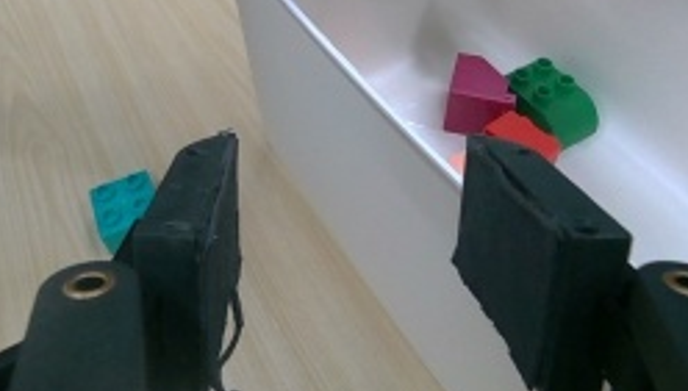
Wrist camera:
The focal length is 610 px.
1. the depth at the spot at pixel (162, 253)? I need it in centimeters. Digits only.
7.0
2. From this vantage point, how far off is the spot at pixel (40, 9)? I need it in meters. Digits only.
0.419
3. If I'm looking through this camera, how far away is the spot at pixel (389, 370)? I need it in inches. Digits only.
10.6
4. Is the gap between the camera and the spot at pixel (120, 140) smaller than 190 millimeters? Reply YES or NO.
NO
